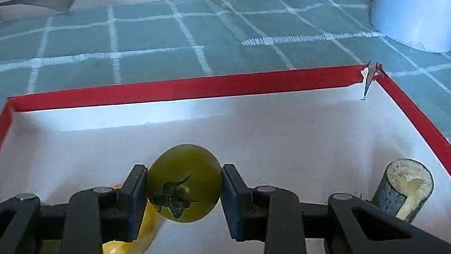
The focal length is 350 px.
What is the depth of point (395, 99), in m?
0.261
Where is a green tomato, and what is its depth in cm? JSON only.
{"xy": [185, 183], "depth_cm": 12.9}
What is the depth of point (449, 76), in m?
0.357
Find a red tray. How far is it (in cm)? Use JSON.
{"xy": [436, 133], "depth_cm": 21.1}
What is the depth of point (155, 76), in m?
0.347
